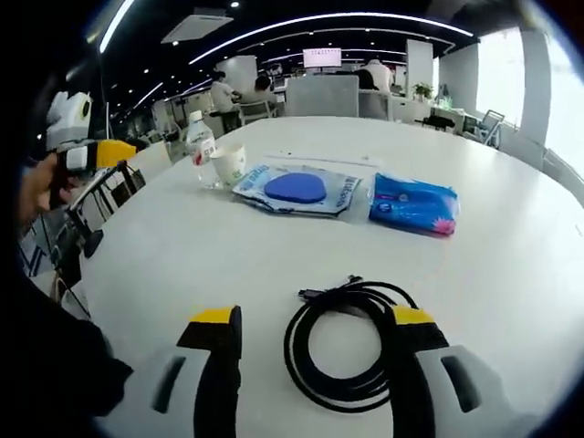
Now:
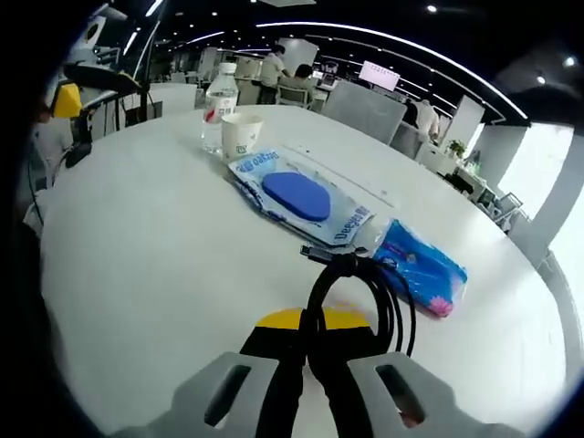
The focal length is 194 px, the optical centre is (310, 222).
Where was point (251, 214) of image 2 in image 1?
[266, 217]
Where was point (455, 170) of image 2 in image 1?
[431, 111]
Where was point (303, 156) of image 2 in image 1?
[287, 159]
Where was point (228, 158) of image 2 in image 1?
[229, 185]
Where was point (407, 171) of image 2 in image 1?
[381, 131]
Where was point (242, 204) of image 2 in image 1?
[256, 213]
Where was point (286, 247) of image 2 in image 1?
[302, 229]
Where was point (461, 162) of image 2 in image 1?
[432, 102]
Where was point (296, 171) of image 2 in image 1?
[286, 172]
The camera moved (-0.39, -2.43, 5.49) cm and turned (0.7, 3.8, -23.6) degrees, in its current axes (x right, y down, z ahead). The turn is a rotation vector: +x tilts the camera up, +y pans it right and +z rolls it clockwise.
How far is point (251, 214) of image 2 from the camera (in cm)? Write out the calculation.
In image 1: (266, 217)
Lens distortion: small
Corrected for the turn = (266, 217) rotated by (-0.7, -3.8, 23.6) degrees = (258, 199)
Disparity in y = 199 − 214 = -15 px
Pixels from centre = 199 − 222 = -23 px
Depth = (focal length × move down − pixels from centre × move ahead) ÷ disparity = (194 × (-2.43) − (-23) × 5.49) ÷ (-15) = (-471.42 − (-126.27)) ÷ (-15) = -345.15 ÷ (-15) = 23.0 cm
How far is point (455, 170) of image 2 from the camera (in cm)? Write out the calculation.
In image 1: (431, 111)
Lens distortion: too large to triangulate
Estimated depth ≈ 224.6 cm
